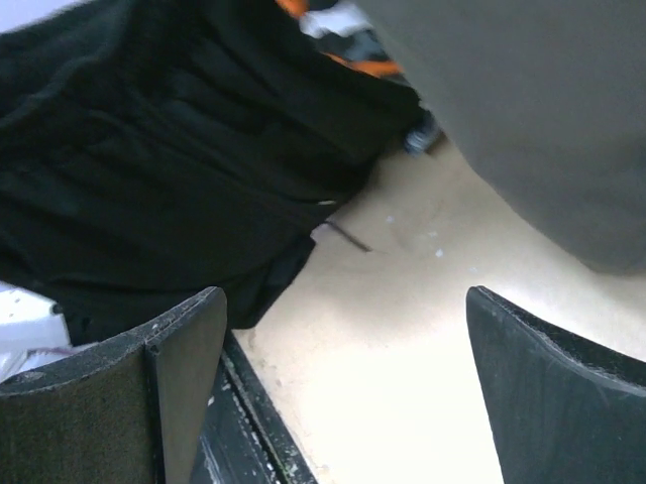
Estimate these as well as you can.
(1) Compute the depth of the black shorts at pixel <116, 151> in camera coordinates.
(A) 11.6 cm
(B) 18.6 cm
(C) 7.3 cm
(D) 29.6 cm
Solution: D
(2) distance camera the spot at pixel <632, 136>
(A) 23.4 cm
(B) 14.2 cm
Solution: A
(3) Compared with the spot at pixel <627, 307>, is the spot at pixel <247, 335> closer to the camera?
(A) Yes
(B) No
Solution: B
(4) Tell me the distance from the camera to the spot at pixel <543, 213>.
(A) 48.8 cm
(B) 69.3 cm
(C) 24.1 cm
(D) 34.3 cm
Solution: C
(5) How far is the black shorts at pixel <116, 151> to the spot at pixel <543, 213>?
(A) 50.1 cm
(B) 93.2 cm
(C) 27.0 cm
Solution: C
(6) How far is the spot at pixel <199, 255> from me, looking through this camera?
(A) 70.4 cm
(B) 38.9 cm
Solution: B
